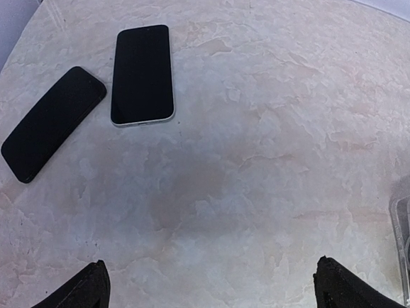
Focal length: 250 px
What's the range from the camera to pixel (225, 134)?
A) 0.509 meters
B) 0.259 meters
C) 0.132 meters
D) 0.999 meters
B
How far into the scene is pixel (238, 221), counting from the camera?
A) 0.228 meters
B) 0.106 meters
A
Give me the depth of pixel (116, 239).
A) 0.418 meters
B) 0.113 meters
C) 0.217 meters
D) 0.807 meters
C
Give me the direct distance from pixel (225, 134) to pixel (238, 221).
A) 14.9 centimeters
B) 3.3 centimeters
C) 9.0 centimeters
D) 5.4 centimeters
C
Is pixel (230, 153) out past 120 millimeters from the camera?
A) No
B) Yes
B
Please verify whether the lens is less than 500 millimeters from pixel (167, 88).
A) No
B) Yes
B
